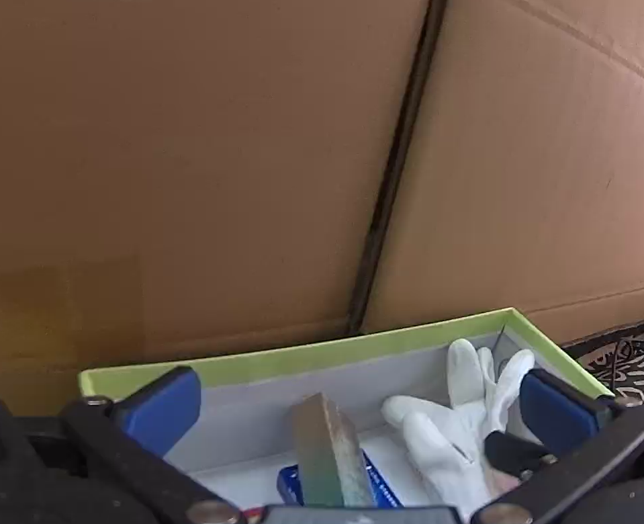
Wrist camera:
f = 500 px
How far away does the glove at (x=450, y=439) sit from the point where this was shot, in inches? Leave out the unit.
11
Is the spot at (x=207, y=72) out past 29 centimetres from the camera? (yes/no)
no
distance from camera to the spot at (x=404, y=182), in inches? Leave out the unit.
10
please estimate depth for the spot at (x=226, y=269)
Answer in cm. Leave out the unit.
24
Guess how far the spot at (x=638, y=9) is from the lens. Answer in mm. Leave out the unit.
292
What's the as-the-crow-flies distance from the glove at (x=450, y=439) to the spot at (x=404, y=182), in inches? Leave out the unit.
6
